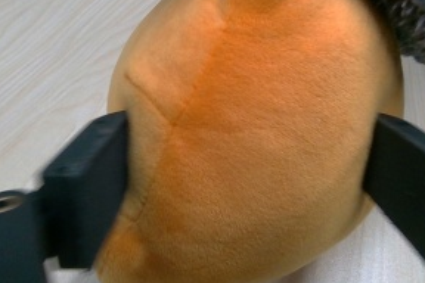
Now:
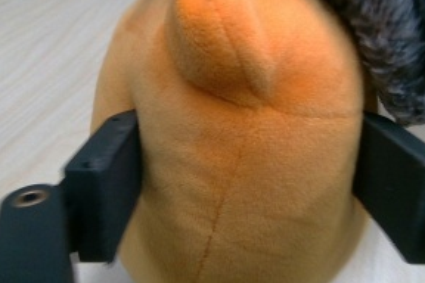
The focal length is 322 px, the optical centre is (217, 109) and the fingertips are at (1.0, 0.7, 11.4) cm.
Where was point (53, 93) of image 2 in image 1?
[34, 70]
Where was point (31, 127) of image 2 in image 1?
[11, 105]
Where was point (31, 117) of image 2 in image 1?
[10, 95]
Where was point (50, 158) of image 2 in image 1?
[33, 137]
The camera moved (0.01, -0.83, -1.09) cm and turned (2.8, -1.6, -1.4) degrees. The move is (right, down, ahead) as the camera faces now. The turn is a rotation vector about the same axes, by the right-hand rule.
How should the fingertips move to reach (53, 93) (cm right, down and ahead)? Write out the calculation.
In image 1: (34, 70)
Lens distortion: small
Without the rotation = (34, 70) rotated by (-2.8, 1.6, 1.4) degrees = (47, 82)
Disparity in y = 82 - 93 = -11 px
Pixels from centre = 82 - 109 = -27 px
Depth = (focal length × move down - pixels from centre × move ahead) / disparity = (322 × (-0.83) - (-27) × (-1.09)) / (-11) = (-267.26 - 29.43) / (-11) = -296.69 / (-11) = 27.0 cm
Right of the camera = (x - centre x) × depth / focal length = (53 - 217) × 27.0 / 322 = -13.8 cm
Down from the camera = (y - centre y) × depth / focal length = (93 - 109) × 27.0 / 322 = -1.3 cm
From the fingertips = (right, down, depth) - fingertips = (-13.8, -1.3, 27.0) - (1.0, 0.7, 11.4) = (-14.8, -2.0, 15.6) cm
Between the fingers? no
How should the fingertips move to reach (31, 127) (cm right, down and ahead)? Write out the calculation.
In image 1: (11, 105)
Lens distortion: small
Without the rotation = (11, 105) rotated by (-2.8, 1.6, 1.4) degrees = (23, 116)
Disparity in y = 116 - 127 = -11 px
Pixels from centre = 116 - 109 = 7 px
Depth = (focal length × move down - pixels from centre × move ahead) / disparity = (322 × (-0.83) - 7 × (-1.09)) / (-11) = (-267.26 - (-7.63)) / (-11) = -259.63 / (-11) = 23.6 cm
Right of the camera = (x - centre x) × depth / focal length = (31 - 217) × 23.6 / 322 = -13.6 cm
Down from the camera = (y - centre y) × depth / focal length = (127 - 109) × 23.6 / 322 = 1.3 cm
From the fingertips = (right, down, depth) - fingertips = (-13.6, 1.3, 23.6) - (1.0, 0.7, 11.4) = (-14.6, 0.6, 12.2) cm
Between the fingers? no
